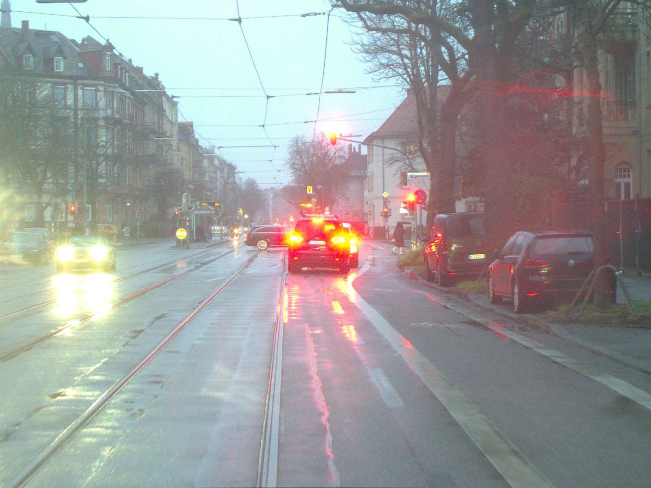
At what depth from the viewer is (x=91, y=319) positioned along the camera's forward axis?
21908 millimetres

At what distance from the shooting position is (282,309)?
24088 millimetres

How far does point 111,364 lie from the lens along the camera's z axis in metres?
14.9

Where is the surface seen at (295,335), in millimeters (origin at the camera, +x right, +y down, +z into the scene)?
(-399, 1217, 18683)

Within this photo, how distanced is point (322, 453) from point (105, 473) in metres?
1.53

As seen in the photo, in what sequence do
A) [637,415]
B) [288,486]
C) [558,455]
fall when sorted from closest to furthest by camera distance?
[288,486] → [558,455] → [637,415]

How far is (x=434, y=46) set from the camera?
50390mm

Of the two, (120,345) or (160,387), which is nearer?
(160,387)

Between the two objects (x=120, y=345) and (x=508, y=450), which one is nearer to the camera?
(x=508, y=450)

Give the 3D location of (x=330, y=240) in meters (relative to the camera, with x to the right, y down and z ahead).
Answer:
(0.14, -0.10, 42.67)

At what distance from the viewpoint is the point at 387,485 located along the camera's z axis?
8.26 m

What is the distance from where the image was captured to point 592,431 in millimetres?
10432

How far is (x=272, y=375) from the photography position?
45.4 feet

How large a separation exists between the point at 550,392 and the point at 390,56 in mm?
38304

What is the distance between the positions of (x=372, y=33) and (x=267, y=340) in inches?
1354

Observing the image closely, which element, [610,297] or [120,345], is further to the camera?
[610,297]

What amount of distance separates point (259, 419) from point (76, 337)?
7.75 meters

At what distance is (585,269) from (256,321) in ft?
20.7

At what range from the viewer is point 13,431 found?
33.2 ft

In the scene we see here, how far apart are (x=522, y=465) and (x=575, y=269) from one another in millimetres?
15267

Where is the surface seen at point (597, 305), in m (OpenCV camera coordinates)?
(4.04, 0.91, 20.81)

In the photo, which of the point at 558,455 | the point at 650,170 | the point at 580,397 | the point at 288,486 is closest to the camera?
the point at 288,486

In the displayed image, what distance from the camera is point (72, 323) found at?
20547mm
